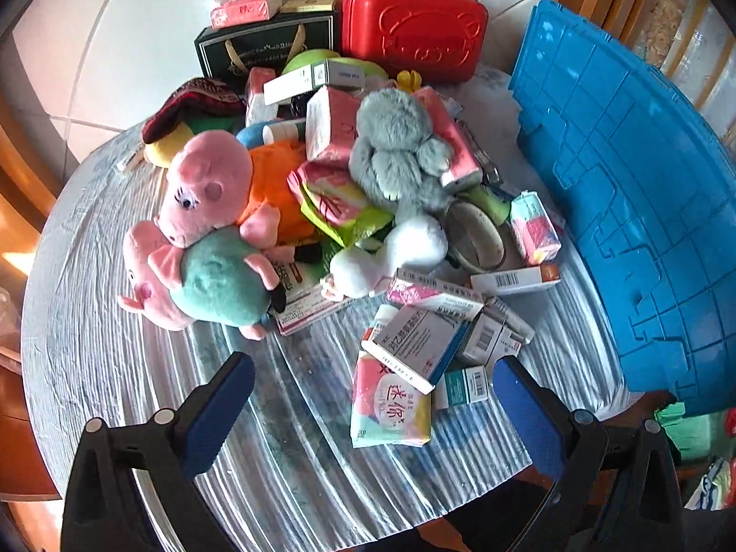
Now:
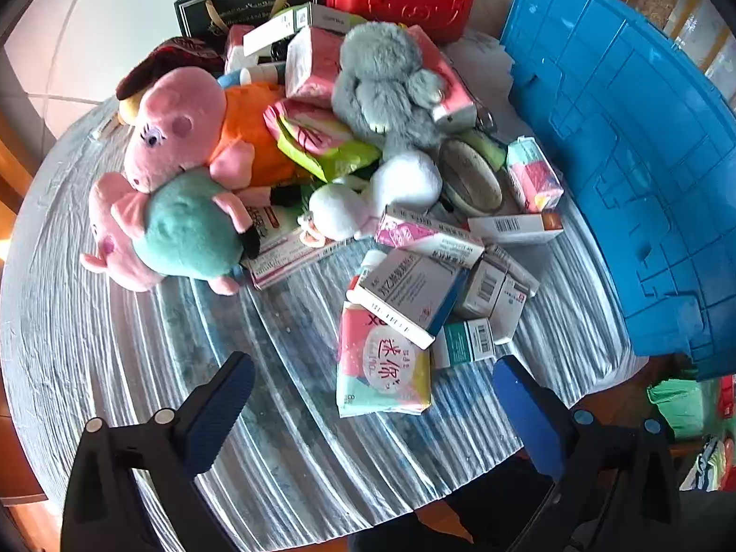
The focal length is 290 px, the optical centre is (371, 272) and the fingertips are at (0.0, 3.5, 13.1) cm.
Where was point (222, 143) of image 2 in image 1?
[250, 206]
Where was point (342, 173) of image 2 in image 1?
[359, 238]
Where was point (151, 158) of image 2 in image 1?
[186, 219]
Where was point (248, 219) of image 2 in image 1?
[276, 277]
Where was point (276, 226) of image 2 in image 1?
[300, 280]
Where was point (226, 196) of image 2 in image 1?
[256, 257]
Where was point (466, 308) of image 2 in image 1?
[465, 356]
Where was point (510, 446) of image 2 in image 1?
[501, 475]
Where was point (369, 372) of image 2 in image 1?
[379, 412]
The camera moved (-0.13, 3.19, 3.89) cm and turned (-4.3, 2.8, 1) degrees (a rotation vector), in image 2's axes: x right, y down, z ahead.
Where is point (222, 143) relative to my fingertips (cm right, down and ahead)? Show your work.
Match in image 1: (250, 206)
Lens distortion: too large to triangulate
Estimated depth ≈ 21.6 cm
Right of the camera ≈ -13.3 cm
Down from the camera ≈ -11.6 cm
From the fingertips = (right, down, depth) - fingertips = (-13.3, -11.6, 21.6) - (0.0, 3.5, 13.1) = (-13.3, -15.1, 8.5) cm
Would closing now pinch that exact spot? no
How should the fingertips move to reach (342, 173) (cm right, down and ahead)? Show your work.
Match in image 1: (359, 238)
Lens distortion: too large to triangulate
Estimated depth ≈ 24.0 cm
Right of the camera ≈ -2.5 cm
Down from the camera ≈ -8.6 cm
From the fingertips = (right, down, depth) - fingertips = (-2.5, -8.6, 24.0) - (0.0, 3.5, 13.1) = (-2.5, -12.1, 10.9) cm
Would closing now pinch that exact spot? no
